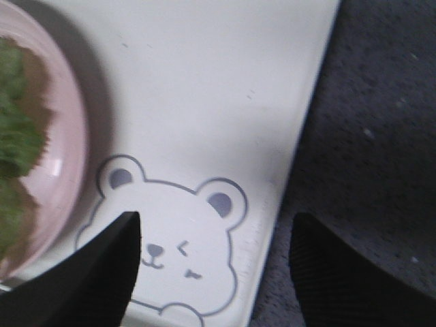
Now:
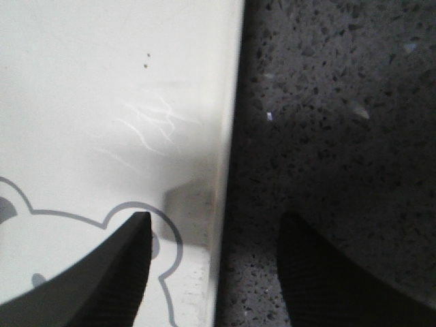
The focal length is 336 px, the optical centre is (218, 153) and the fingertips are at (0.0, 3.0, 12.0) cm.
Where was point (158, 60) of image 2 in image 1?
[258, 95]
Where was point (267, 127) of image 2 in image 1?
[315, 139]
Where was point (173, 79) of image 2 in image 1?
[265, 106]
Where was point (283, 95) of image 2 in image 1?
[328, 121]
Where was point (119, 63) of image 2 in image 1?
[233, 93]
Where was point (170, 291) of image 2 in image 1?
[233, 241]
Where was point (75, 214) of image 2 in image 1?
[176, 184]
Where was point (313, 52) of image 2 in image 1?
[347, 101]
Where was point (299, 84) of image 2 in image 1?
[338, 117]
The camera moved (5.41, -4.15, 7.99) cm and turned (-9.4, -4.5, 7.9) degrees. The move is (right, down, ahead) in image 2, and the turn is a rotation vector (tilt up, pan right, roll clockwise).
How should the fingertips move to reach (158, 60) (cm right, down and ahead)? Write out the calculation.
Same point in image 1: (258, 95)
Lens distortion: small
Corrected for the turn = (258, 95) rotated by (9.4, 4.5, -7.9) degrees = (275, 28)
Shift in x = 275 − 158 = 117 px
Pixels from centre = 275 − 218 = 57 px
Depth = (focal length × move right − pixels from centre × move ahead) / shift = (336 × 5.41 − 57 × 7.99) / 117 = (1817.76 − 455.43) / 117 = 1362.33 / 117 = 11.6 cm
Right of the camera = (x − centre x) × depth / focal length = (158 − 218) × 11.6 / 336 = -2.1 cm
Down from the camera = (y − centre y) × depth / focal length = (60 − 153) × 11.6 / 336 = -3.2 cm
Offset = (right, down, depth) − fingertips = (-2.1, -3.2, 11.6) − (0.0, 3.0, 12.0) = (-2.1, -6.2, -0.4) cm
Would closing now pinch that exact spot? no
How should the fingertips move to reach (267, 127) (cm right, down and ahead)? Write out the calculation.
Same point in image 1: (315, 139)
Lens distortion: small
Corrected for the turn = (315, 139) rotated by (9.4, 4.5, -7.9) degrees = (340, 66)
Shift in x = 340 − 267 = 73 px
Pixels from centre = 340 − 218 = 122 px
Depth = (focal length × move right − pixels from centre × move ahead) / shift = (336 × 5.41 − 122 × 7.99) / 73 = (1817.76 − 974.78) / 73 = 842.98 / 73 = 11.5 cm
Right of the camera = (x − centre x) × depth / focal length = (267 − 218) × 11.5 / 336 = 1.7 cm
Down from the camera = (y − centre y) × depth / focal length = (127 − 153) × 11.5 / 336 = -0.9 cm
Offset = (right, down, depth) − fingertips = (1.7, -0.9, 11.5) − (0.0, 3.0, 12.0) = (1.7, -3.9, -0.5) cm
Would closing now pinch that exact spot? no
